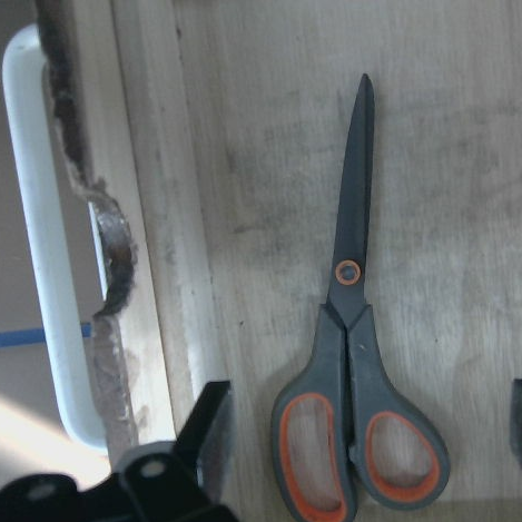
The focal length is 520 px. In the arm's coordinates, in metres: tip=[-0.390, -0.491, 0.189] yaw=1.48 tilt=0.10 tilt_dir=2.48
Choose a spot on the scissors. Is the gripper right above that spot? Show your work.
Scissors: pixel (350, 367)
Where the gripper would land: (357, 339)
Offset right in the picture ≈ -0.003 m
Offset up in the picture ≈ -0.012 m
Picture right, in the arm's axes = (cos(yaw), sin(yaw)) = (cos(1.48), sin(1.48)) = (0.091, 0.996)
Picture up, in the arm's axes = (-sin(yaw), cos(yaw)) = (-0.996, 0.091)
Move = offset right × picture right + offset up × picture up = -0.003 × (0.091, 0.996) + (-0.012) × (-0.996, 0.091) = (0.012, -0.004) m
New position = tip + move = (-0.390, -0.491) + (0.012, -0.004) = (-0.378, -0.495) m
Distance to move = √(0.012² + (-0.004)²) = 0.013 m
Lined up (within 0.02 m)? 0.013 < 0.02, so yes
